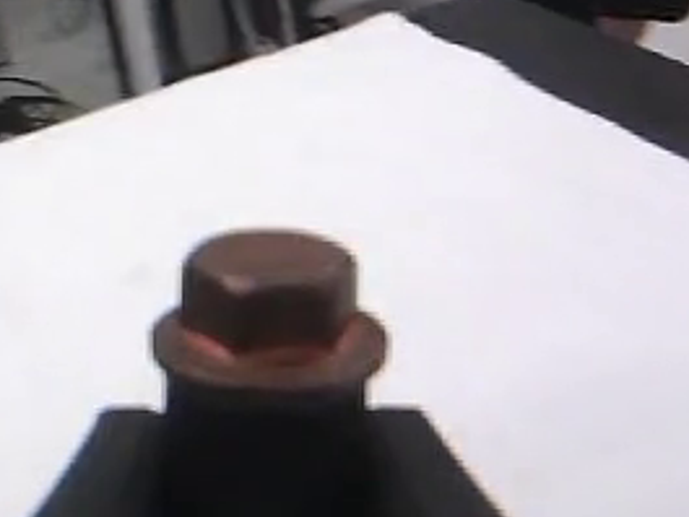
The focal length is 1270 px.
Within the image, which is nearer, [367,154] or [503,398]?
[503,398]

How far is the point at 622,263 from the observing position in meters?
0.522

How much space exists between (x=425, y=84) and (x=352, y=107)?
0.148 feet

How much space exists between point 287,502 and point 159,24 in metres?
2.110

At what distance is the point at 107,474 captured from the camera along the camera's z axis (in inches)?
4.01

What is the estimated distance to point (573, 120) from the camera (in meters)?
0.640

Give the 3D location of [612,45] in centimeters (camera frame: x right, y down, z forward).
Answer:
(15.0, -12.0, 71.7)

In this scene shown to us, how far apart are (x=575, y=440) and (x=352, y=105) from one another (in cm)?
30.7

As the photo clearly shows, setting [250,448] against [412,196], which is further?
[412,196]

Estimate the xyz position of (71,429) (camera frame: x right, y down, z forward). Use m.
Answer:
(-0.102, 0.064, 0.475)

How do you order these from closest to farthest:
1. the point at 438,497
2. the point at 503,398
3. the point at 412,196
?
the point at 438,497
the point at 503,398
the point at 412,196

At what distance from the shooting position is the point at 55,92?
2.639 meters

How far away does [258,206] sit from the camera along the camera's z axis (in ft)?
1.995

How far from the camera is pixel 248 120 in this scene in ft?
2.290

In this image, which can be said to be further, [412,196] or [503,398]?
[412,196]

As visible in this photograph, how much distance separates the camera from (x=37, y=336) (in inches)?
21.05

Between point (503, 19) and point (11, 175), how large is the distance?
12.26 inches

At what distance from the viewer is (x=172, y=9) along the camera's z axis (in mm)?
2297

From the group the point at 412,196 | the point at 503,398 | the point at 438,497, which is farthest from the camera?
the point at 412,196

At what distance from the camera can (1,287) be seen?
1.890 feet

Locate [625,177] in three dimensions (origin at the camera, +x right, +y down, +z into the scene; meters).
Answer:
(0.126, -0.037, 0.583)

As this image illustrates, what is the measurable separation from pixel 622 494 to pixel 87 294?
0.255 m

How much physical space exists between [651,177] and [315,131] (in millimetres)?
182
